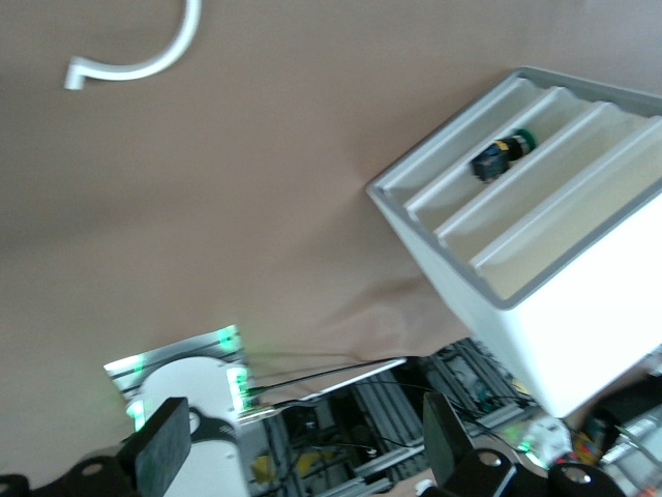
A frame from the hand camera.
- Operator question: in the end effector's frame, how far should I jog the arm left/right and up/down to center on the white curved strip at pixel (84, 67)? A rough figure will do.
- Move the gripper 22 centimetres to the left and 22 centimetres up.
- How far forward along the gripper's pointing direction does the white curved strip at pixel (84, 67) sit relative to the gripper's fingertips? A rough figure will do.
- Approximately 23 centimetres.
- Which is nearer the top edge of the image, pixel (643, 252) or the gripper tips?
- Pixel (643, 252) is closer to the top edge than the gripper tips.
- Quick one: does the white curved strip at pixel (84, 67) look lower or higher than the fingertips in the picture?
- In the picture, the white curved strip at pixel (84, 67) appears higher than the fingertips.
